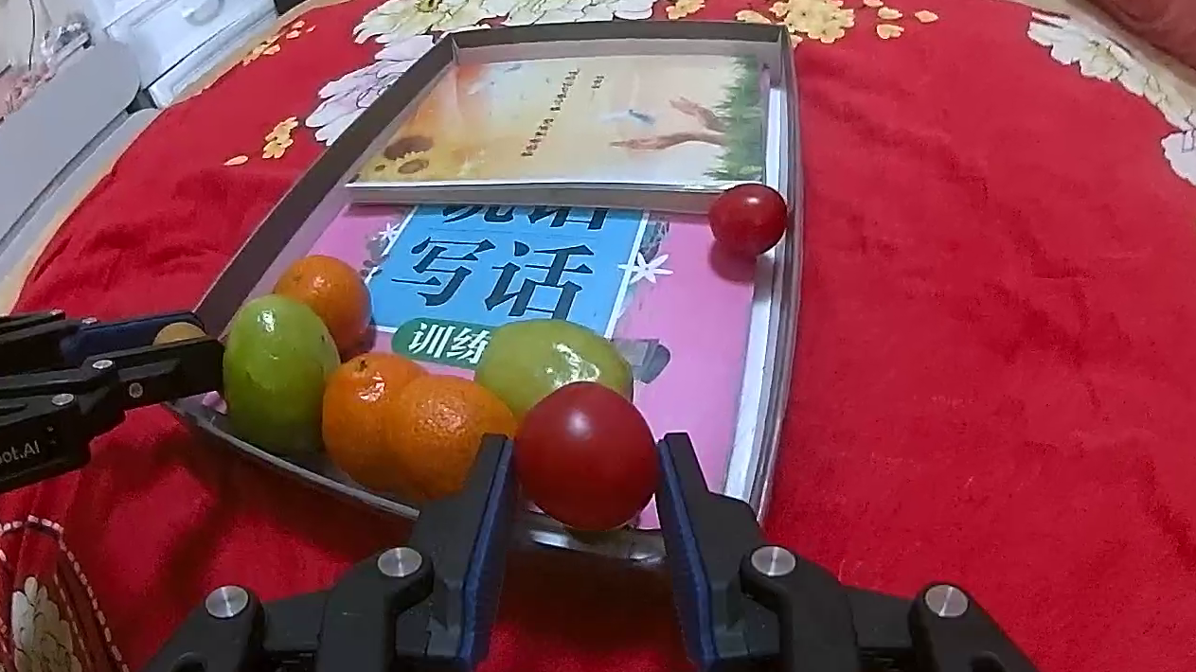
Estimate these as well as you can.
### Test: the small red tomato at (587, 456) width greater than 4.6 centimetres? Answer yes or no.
no

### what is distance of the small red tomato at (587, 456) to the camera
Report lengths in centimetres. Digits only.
11.0

